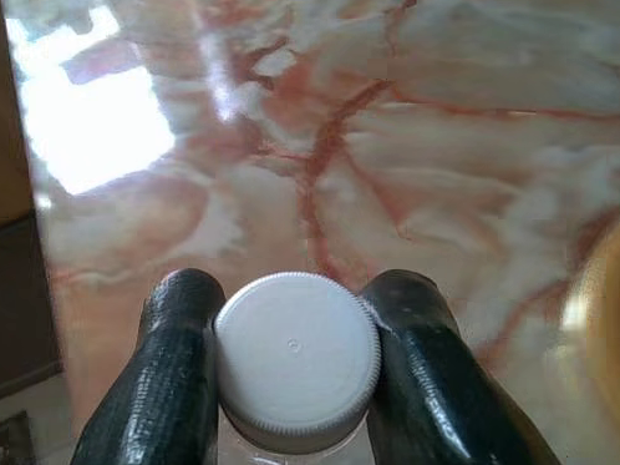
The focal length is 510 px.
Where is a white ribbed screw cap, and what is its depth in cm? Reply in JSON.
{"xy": [299, 347], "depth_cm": 8.3}
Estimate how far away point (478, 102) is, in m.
0.283
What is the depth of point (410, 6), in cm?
34.2
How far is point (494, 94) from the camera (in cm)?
28.5
